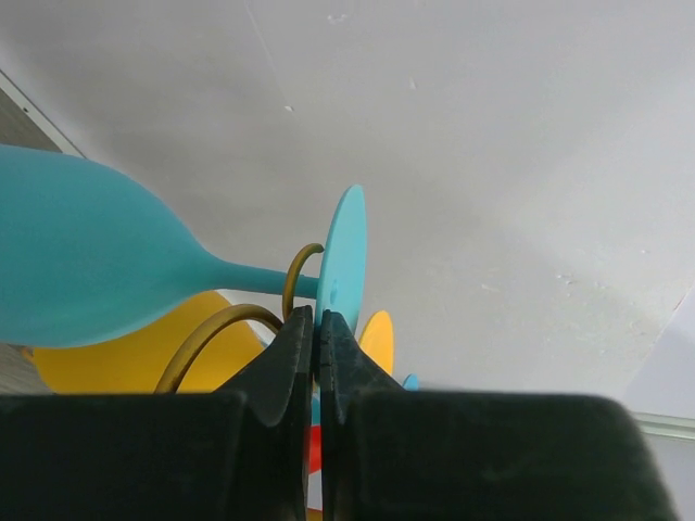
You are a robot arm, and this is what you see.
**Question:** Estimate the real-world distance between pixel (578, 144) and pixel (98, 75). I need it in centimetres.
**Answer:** Around 39.1 cm.

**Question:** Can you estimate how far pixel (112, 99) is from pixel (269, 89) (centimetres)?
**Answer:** Roughly 14.8 cm.

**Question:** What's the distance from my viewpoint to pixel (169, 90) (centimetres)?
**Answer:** Maybe 38.3 cm.

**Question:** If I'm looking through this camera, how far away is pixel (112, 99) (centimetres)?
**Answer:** Around 39.9 cm.

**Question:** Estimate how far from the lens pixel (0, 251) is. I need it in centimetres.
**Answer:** Depth: 12.6 cm.

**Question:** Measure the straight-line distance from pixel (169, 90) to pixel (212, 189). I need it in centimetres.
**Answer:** 12.7 cm

